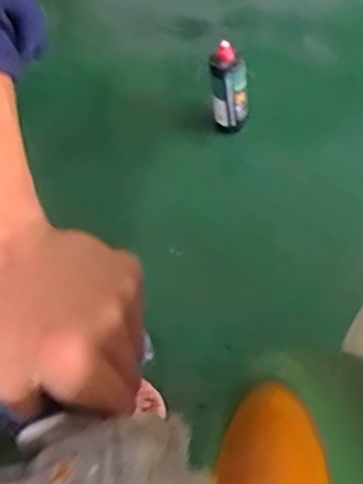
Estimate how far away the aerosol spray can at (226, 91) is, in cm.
153.3
